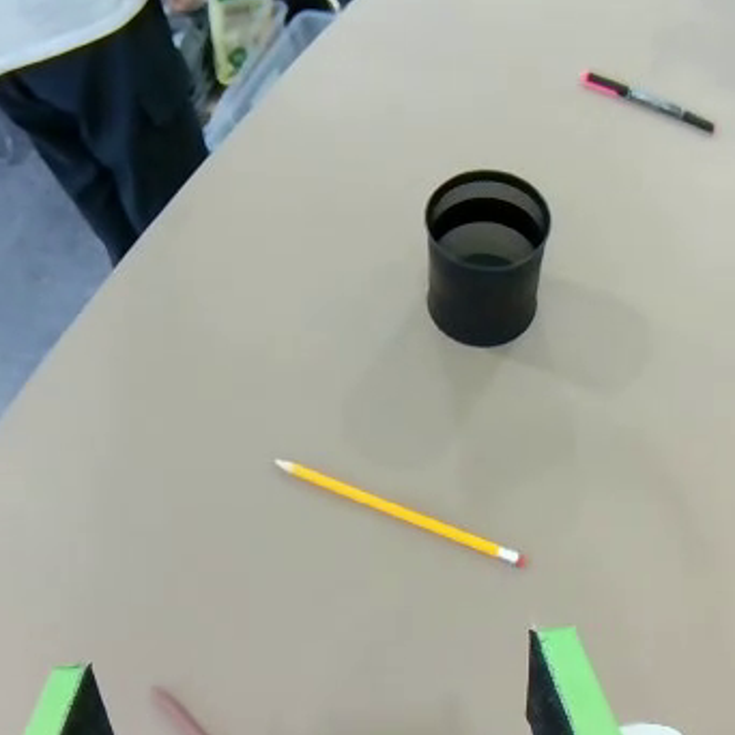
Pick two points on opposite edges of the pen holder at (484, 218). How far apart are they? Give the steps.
Physical span ≈ 7.1 cm
Edge pixels: (430, 257), (540, 257)
Span in the image = 540 − 430 = 110 px
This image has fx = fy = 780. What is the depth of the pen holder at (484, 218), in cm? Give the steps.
Distance from the camera = focal length × physical span / span in the image = 780 × 7.1 / 110 = 50.3 cm
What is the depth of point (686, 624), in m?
0.463
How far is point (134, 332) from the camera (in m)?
0.612
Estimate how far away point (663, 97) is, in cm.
62.5
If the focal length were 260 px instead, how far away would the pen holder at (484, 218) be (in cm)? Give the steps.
Distance from the camera = focal length × physical span / span in the image = 260 × 7.1 / 110 = 16.8 cm
